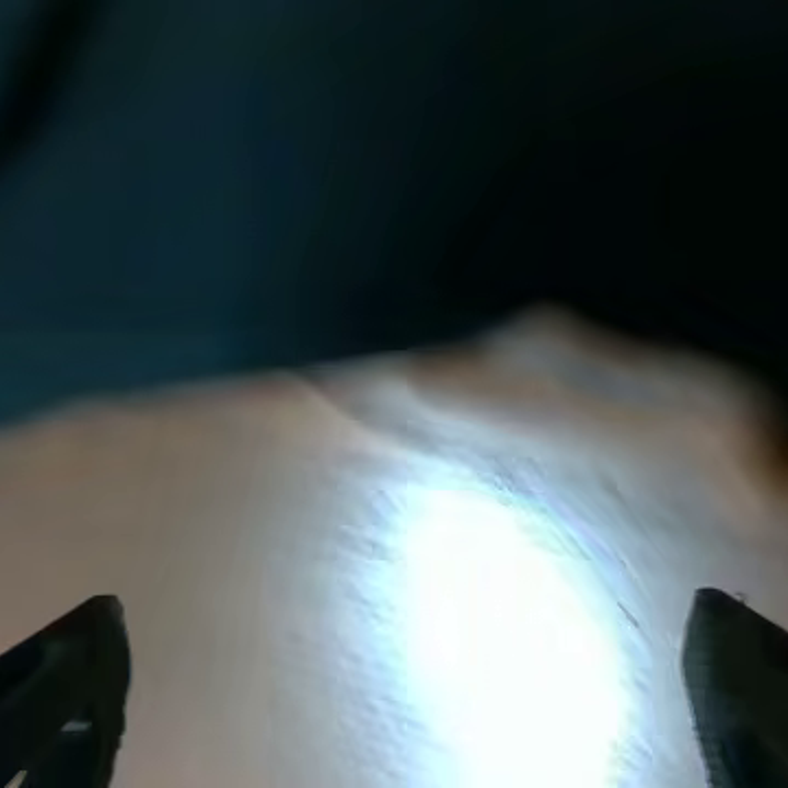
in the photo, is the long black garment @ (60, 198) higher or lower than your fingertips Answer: higher
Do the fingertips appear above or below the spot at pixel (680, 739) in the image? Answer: above
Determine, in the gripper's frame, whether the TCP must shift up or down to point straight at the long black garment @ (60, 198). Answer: up
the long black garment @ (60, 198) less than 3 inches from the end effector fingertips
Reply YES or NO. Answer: NO
